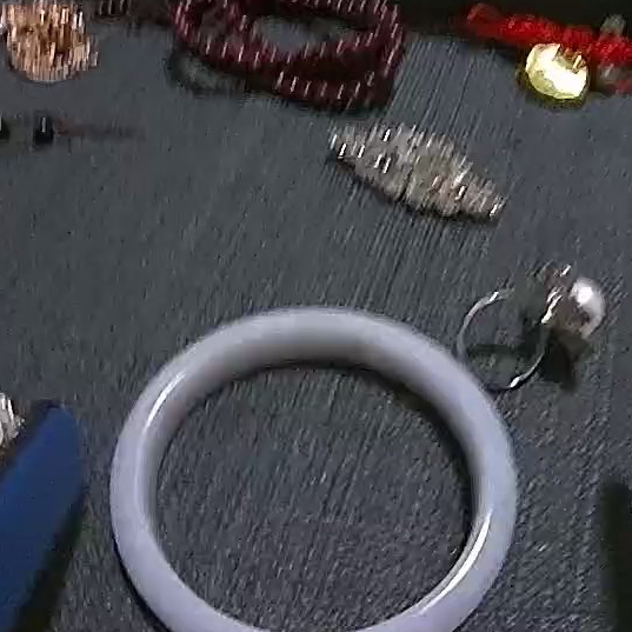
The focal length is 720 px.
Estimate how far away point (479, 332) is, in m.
0.144
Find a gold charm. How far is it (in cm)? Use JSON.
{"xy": [554, 71], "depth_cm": 19.7}
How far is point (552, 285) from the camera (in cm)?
13.8
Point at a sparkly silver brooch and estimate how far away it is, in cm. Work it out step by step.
Position in the image: (398, 161)
Edge pixels: (339, 129), (501, 210)
Span in the image = √((501 - 339)² + (210 - 129)²) = 181 px
Real span ≈ 4.4 cm
Depth = focal length · real span / span in the image = 720 · 4.4 / 181 = 17.5 cm
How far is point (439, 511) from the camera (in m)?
0.118
